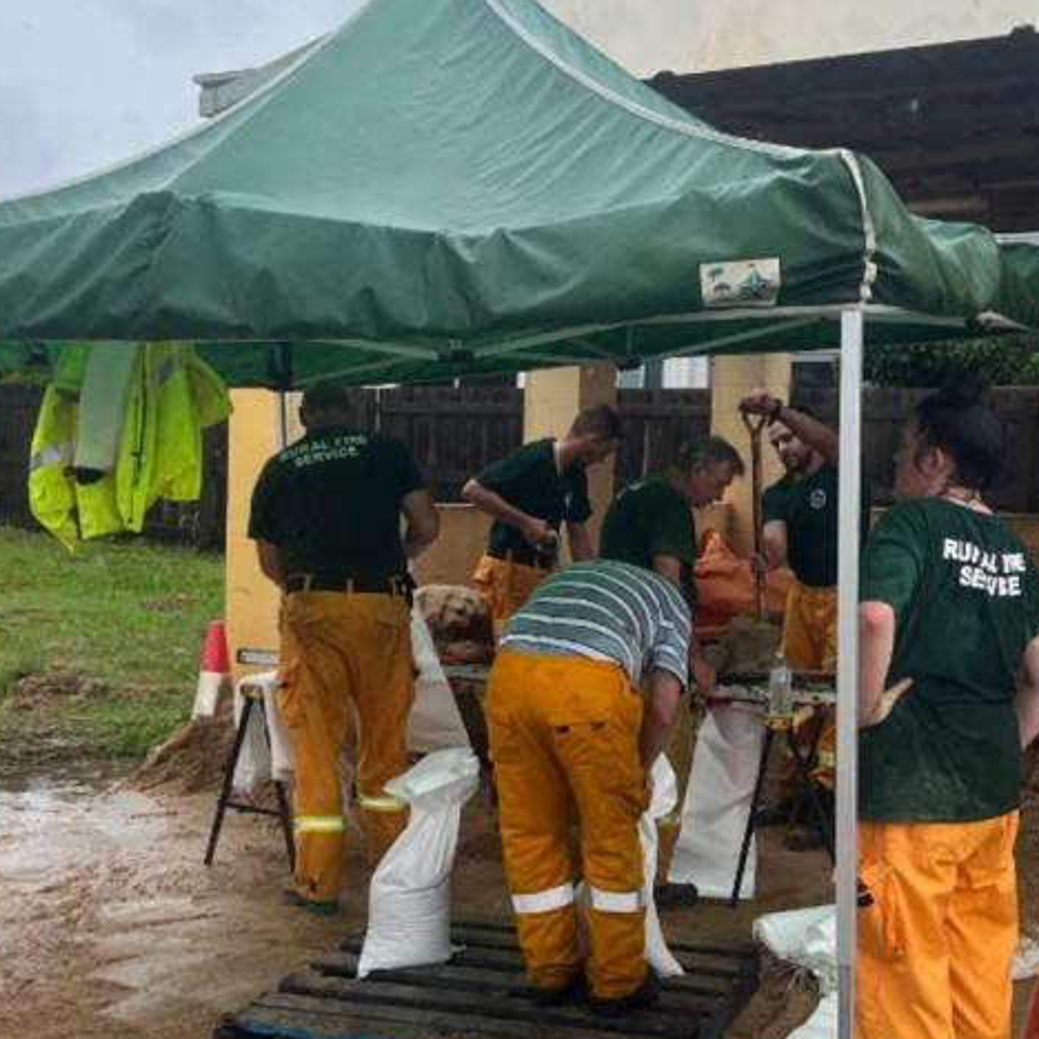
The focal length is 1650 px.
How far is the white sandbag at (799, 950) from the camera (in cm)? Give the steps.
Endpoints: (825, 904), (825, 992)
Real span ≈ 28.7 cm
Span in pixels = 992 − 904 = 88 px
Depth = focal length × real span ÷ span in pixels = 1650 × 28.7 ÷ 88 = 538.1 cm
